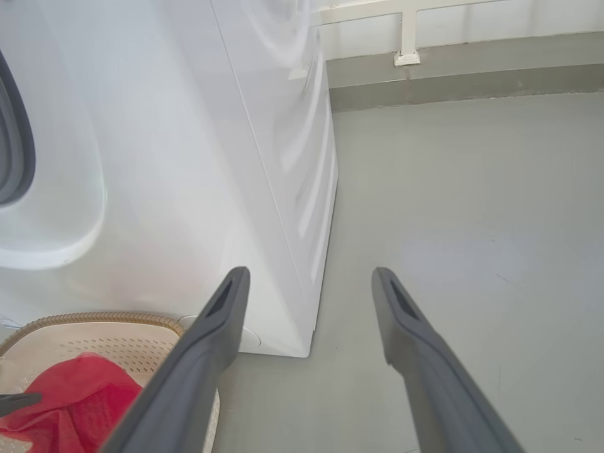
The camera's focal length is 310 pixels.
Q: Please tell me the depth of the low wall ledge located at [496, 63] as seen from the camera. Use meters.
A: Estimated at 0.765 meters.
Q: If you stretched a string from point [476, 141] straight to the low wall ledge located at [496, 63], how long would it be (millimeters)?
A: Close to 269 millimeters.
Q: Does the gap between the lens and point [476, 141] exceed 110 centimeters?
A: no
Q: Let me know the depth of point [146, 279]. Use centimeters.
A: About 30.0 centimeters.
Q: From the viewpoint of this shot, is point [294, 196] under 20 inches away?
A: yes
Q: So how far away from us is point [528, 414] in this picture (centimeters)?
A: 31.5 centimeters from the camera.
